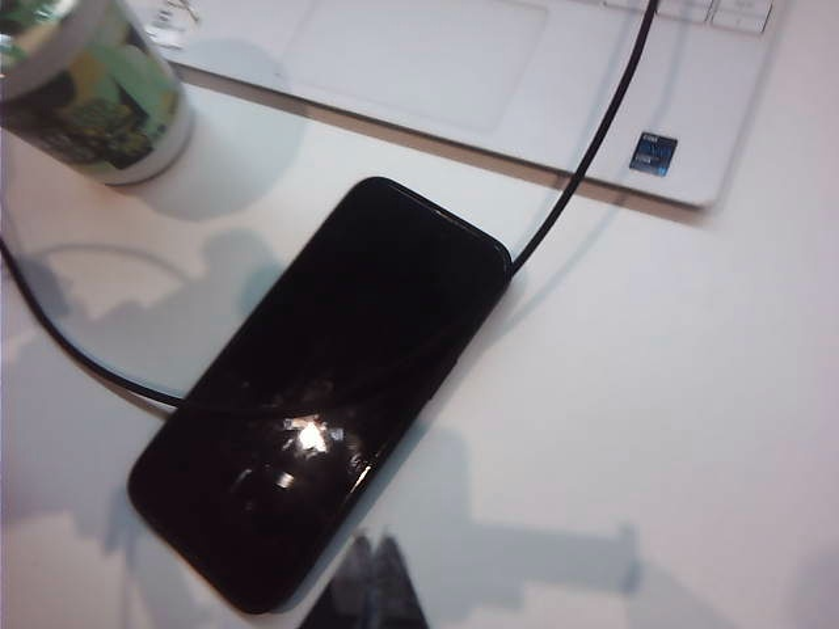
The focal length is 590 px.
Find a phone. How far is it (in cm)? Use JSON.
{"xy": [357, 334], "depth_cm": 23.1}
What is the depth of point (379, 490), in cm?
22.1
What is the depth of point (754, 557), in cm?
19.3
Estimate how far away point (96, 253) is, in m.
0.280
